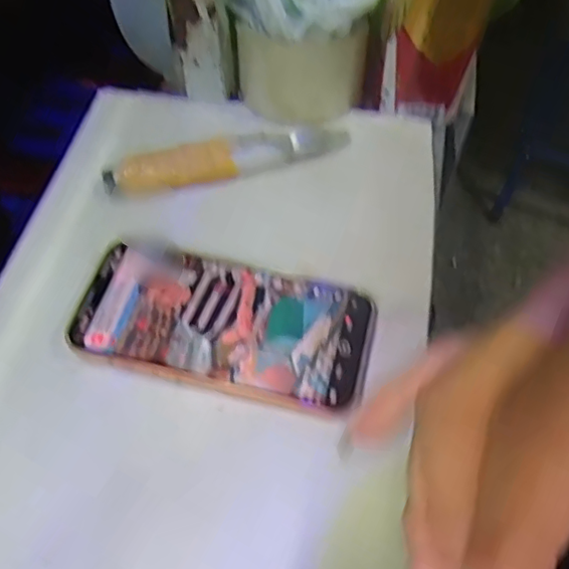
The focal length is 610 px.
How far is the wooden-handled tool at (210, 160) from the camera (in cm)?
41.4
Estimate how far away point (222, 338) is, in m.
0.340
